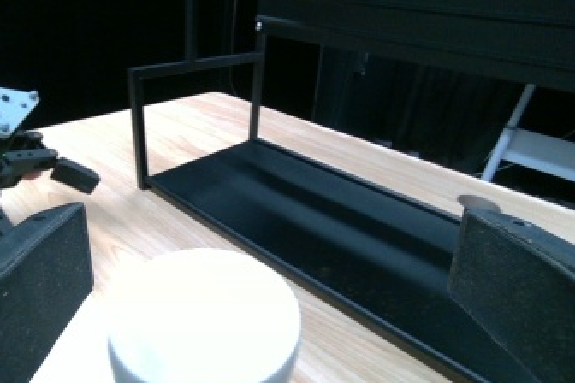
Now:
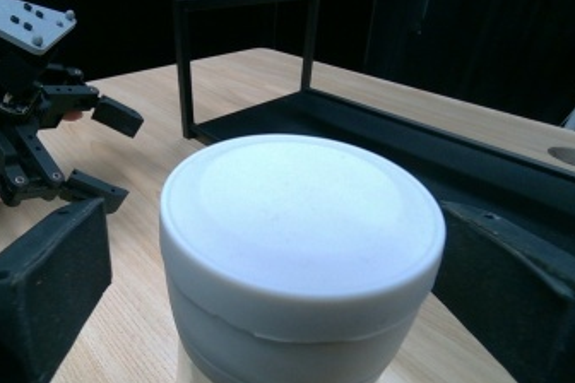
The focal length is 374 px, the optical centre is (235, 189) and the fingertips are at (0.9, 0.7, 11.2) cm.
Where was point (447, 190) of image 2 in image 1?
[369, 240]
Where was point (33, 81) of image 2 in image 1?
out of view
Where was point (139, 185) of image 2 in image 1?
[97, 238]
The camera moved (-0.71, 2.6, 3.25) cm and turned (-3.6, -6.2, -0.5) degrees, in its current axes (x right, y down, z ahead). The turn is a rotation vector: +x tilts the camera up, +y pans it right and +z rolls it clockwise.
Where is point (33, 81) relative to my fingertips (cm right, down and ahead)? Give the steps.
In image 1: out of view, so can't triangulate
Estimated depth ≈ 22.8 cm
Right of the camera ≈ -12.5 cm
Down from the camera ≈ -6.7 cm
From the fingertips = (right, down, depth) − fingertips = (-12.5, -6.7, 22.8) − (0.9, 0.7, 11.2) = (-13.4, -7.4, 11.6) cm
Is that point where the fingertips would close? no
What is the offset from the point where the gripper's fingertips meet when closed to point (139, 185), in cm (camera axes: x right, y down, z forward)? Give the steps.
In image 1: (97, 238)
Lens distortion: small
Without the rotation = (97, 238) rotated by (3.6, 6.2, 0.5) degrees = (142, 212)
Shift in y = 212 − 185 = 27 px
Pixels from centre = 212 − 189 = 23 px
Depth = (focal length × move down − pixels from centre × move ahead) / shift = (374 × 2.6 − 23 × 3.25) / 27 = (972.4 − 74.75) / 27 = 897.65 / 27 = 33.2 cm
Right of the camera = (x − centre x) × depth / focal length = (139 − 235) × 33.2 / 374 = -8.5 cm
Down from the camera = (y − centre y) × depth / focal length = (185 − 189) × 33.2 / 374 = -0.4 cm
From the fingertips = (right, down, depth) − fingertips = (-8.5, -0.4, 33.2) − (0.9, 0.7, 11.2) = (-9.4, -1.1, 22.0) cm
Is that point where the fingertips would close? no
